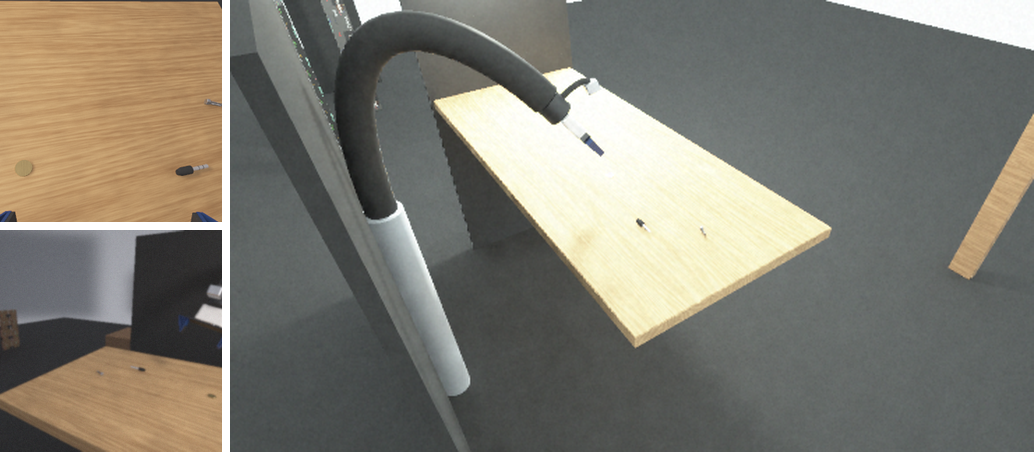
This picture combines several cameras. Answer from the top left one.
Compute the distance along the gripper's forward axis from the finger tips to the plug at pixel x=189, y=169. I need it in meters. 0.150 m
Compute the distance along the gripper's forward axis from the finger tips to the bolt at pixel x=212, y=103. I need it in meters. 0.240 m
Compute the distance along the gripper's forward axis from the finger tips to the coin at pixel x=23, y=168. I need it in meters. 0.118 m
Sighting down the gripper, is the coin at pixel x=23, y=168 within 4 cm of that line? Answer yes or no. no
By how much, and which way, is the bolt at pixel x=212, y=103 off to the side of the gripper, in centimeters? right by 19.0 cm
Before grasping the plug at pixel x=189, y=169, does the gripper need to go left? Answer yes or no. no
